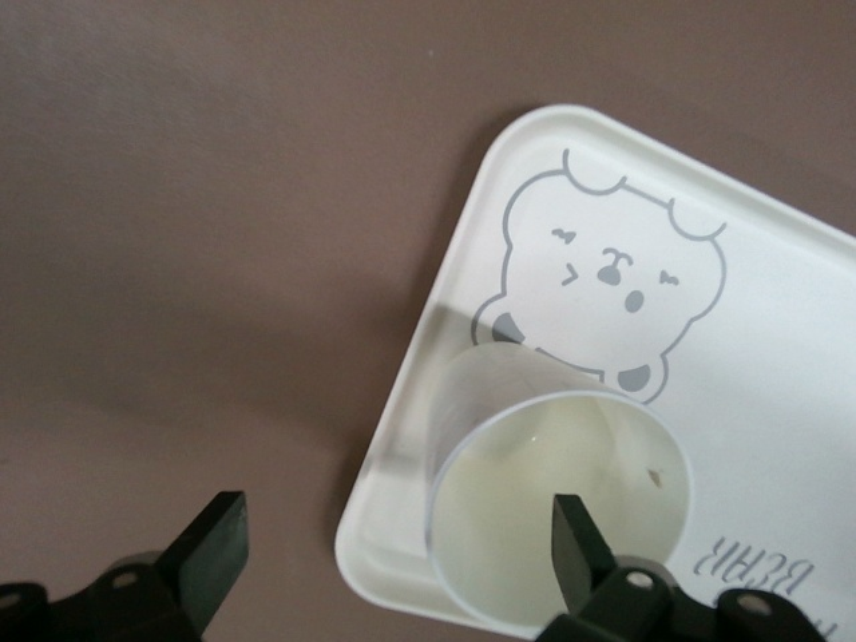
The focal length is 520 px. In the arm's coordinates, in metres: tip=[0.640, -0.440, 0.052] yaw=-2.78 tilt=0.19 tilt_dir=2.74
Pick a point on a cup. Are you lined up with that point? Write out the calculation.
Cup: at (527, 428)
Spot straight below the gripper: (389, 448)
Offset right in the picture ≈ 0.059 m
Offset up in the picture ≈ 0.004 m
Picture right, in the arm's axes = (cos(yaw), sin(yaw)) = (cos(-2.78), sin(-2.78)) = (-0.935, -0.354)
Picture up, in the arm's axes = (-sin(yaw), cos(yaw)) = (0.354, -0.935)
Move = offset right × picture right + offset up × picture up = 0.059 × (-0.935, -0.354) + 0.004 × (0.354, -0.935) = (-0.054, -0.025) m
New position = tip + move = (0.640, -0.440) + (-0.054, -0.025) = (0.586, -0.465) m
Distance to move = √((-0.054)² + (-0.025)²) = 0.060 m
Lined up (within 0.02 m)? 0.060 ≥ 0.02, so no
